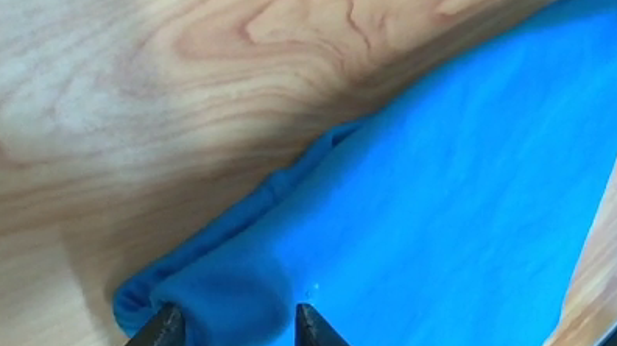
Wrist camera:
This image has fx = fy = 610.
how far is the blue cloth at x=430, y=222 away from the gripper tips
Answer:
The blue cloth at x=430, y=222 lies roughly 9.8cm from the fingertips.
